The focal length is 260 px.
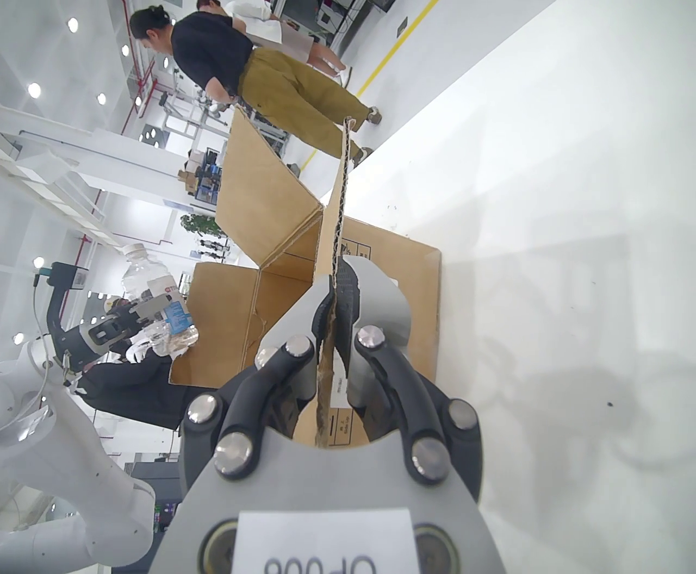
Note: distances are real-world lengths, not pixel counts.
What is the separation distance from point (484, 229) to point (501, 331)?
0.105 m

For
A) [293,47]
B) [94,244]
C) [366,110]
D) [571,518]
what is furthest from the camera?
[94,244]

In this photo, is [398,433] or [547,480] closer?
[398,433]

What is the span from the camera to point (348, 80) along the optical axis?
2679mm

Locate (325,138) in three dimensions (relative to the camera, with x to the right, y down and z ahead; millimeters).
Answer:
(-81, -883, 1659)

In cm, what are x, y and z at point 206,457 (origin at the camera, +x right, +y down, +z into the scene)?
(-3.1, 4.3, 6.0)

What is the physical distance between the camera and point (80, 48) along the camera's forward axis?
146.54 inches

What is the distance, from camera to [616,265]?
164mm

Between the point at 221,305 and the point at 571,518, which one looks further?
the point at 221,305

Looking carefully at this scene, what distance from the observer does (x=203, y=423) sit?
0.066 m

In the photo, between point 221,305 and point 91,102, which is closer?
point 221,305

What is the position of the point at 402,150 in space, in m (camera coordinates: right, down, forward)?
(0.108, -0.210, 0.430)

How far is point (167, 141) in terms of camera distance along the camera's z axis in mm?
5417

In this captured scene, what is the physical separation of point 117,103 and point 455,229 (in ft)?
24.679

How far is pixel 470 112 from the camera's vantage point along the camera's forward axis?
1.024 ft

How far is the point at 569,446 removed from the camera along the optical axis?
166mm

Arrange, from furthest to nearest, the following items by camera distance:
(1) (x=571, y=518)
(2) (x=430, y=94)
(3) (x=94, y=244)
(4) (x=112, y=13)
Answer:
(3) (x=94, y=244), (4) (x=112, y=13), (2) (x=430, y=94), (1) (x=571, y=518)

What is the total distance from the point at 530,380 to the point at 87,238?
8.289 metres

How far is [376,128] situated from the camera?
6.290 feet

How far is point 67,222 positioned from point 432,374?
7365 millimetres

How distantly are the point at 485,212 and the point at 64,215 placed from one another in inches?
282.36

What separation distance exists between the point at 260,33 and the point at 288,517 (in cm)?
302.6

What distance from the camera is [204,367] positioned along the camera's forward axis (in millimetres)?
423
